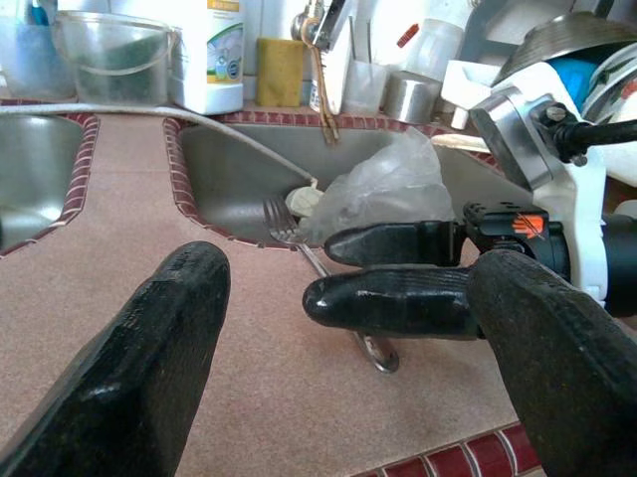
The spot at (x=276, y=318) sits 20 centimeters from the camera.
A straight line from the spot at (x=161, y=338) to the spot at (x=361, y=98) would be 59 centimeters long.
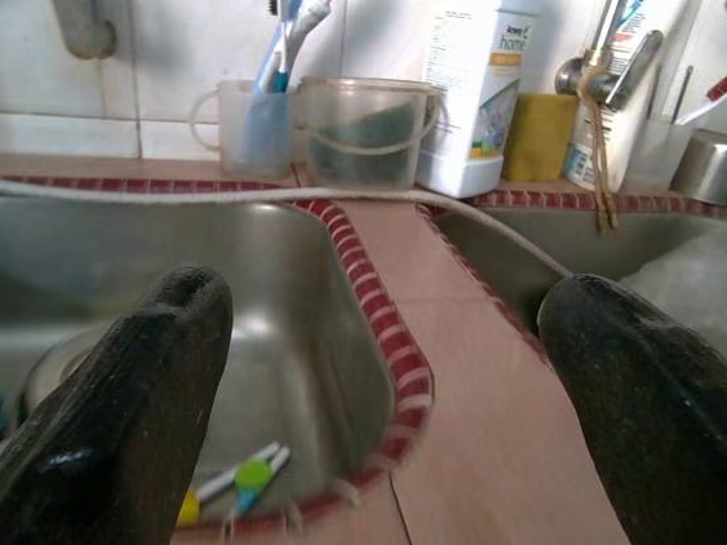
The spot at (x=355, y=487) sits 19 centimeters from the camera.
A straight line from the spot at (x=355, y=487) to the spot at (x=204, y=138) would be 39 centimeters long.
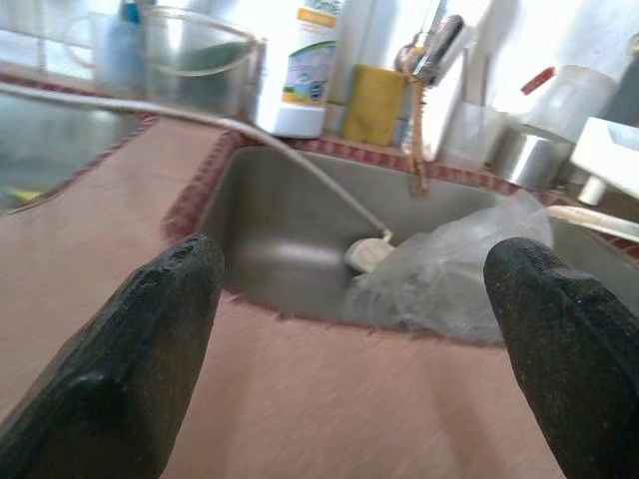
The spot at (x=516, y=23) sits 50 centimeters from the camera.
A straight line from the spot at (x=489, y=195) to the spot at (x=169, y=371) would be 50 centimeters long.
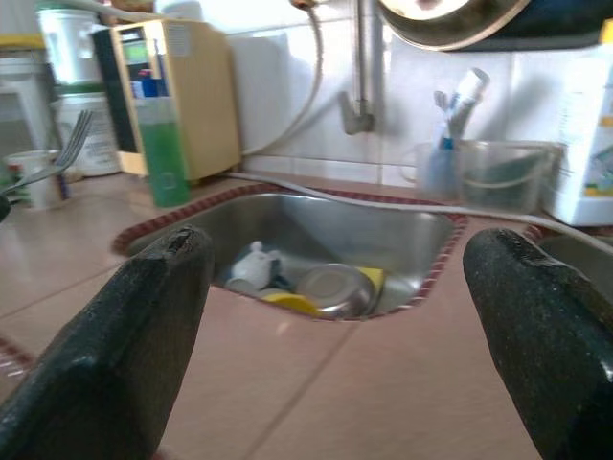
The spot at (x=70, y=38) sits 75 centimeters from the camera.
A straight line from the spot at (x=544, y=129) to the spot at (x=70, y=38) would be 85 centimeters long.
